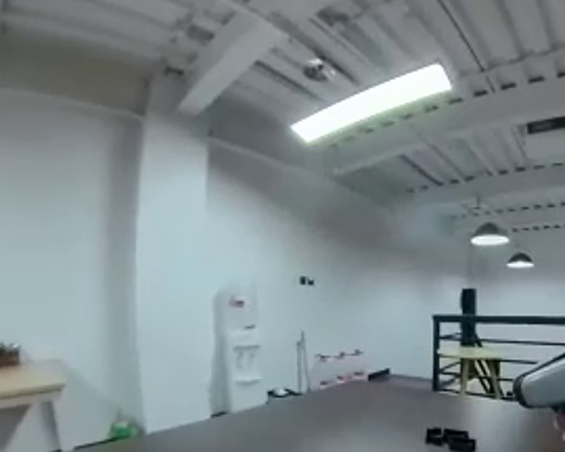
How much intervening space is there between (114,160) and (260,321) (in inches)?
74.24

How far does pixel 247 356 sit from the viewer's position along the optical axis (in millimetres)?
2472

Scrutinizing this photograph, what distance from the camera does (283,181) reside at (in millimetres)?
3560

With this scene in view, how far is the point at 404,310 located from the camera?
15.233 ft

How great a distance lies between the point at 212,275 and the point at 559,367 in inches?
111.23

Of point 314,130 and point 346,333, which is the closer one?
point 314,130

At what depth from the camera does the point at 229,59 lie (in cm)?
214.2

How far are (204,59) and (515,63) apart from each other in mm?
2340

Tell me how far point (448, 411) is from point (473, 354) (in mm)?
1693

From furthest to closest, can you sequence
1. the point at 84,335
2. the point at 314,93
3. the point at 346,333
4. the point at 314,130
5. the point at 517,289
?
the point at 517,289 → the point at 346,333 → the point at 314,93 → the point at 314,130 → the point at 84,335

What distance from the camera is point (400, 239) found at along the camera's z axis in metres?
4.850

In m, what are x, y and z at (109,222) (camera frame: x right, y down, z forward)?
(-1.294, -0.078, 2.387)

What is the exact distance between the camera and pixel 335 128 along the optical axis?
244.1 cm

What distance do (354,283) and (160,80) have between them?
3035mm

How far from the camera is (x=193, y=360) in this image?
90.58 inches

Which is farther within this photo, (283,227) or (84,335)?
(283,227)

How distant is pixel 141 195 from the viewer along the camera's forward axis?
2369 millimetres

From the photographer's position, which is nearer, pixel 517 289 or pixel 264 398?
pixel 264 398

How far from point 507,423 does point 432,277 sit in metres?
5.392

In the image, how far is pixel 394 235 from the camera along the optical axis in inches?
186.78

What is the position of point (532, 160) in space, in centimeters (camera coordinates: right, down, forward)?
(305.3, -106.5, 337.7)

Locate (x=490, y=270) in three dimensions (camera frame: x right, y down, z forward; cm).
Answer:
(424.6, 70.3, 560.2)

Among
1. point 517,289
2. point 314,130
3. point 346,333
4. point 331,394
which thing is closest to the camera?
point 331,394
